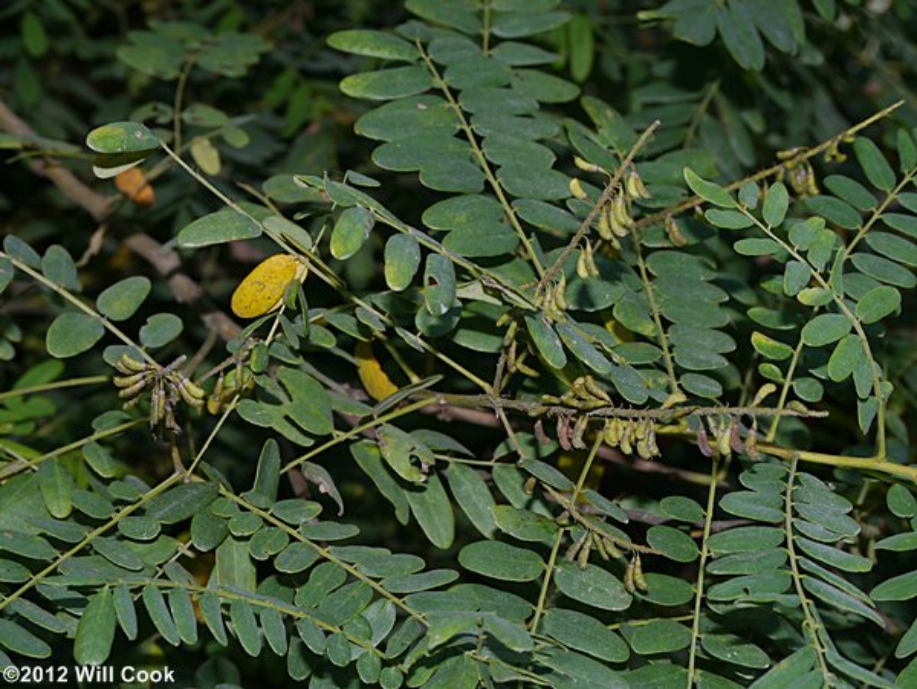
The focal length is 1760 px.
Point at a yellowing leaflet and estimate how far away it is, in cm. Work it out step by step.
Pixel: (266, 286)
Endpoints: (236, 313), (297, 258)
Size in pixels = √((297 − 236)² + (313 − 258)²) = 82 px
Actual size ≈ 1.8 cm
Distance from the camera = focal length × actual size / size in pixels = 1760 × 1.8 / 82 = 38.6 cm
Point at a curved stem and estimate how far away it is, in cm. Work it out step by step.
Pixel: (482, 161)
Endpoints: (417, 42), (543, 274)
Size in pixels = √((543 − 417)² + (274 − 42)²) = 264 px
Actual size ≈ 6.4 cm
Distance from the camera = focal length × actual size / size in pixels = 1760 × 6.4 / 264 = 42.7 cm
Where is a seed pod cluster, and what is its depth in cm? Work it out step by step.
Pixel: (159, 390)
Endpoints: (115, 367), (200, 407)
Size in pixels = √((200 − 115)² + (407 − 367)²) = 94 px
Actual size ≈ 2.0 cm
Distance from the camera = focal length × actual size / size in pixels = 1760 × 2.0 / 94 = 37.4 cm
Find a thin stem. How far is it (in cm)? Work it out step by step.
Pixel: (605, 411)
Endpoints: (416, 396), (826, 414)
Size in pixels = √((826 − 416)² + (414 − 396)²) = 410 px
Actual size ≈ 8.7 cm
Distance from the camera = focal length × actual size / size in pixels = 1760 × 8.7 / 410 = 37.3 cm
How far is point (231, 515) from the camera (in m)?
0.38
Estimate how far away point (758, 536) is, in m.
0.37
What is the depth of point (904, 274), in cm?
40.9
